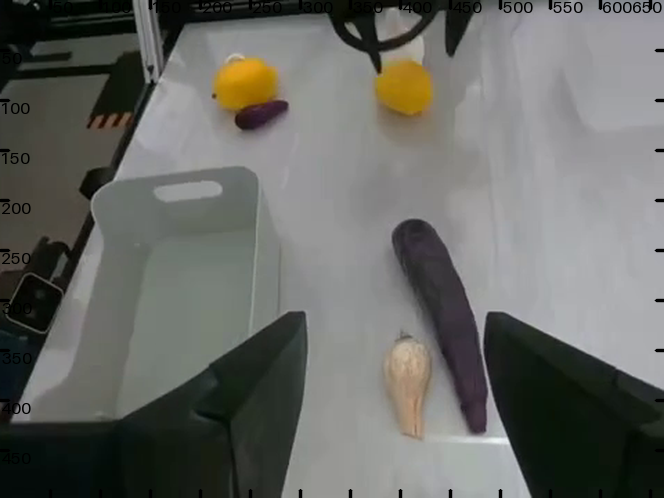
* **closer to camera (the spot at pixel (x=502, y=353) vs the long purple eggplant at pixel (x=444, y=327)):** the spot at pixel (x=502, y=353)
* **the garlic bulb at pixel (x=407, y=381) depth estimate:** 30 centimeters
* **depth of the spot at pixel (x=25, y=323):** 38 centimeters
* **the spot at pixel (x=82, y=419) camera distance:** 32 centimeters
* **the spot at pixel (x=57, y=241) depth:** 45 centimeters
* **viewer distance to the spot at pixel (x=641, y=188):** 38 centimeters
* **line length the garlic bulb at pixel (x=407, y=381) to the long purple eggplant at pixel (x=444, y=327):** 5 centimeters
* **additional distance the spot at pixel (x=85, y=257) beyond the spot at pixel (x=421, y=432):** 13 centimeters
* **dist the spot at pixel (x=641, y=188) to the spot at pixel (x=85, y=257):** 51 centimeters
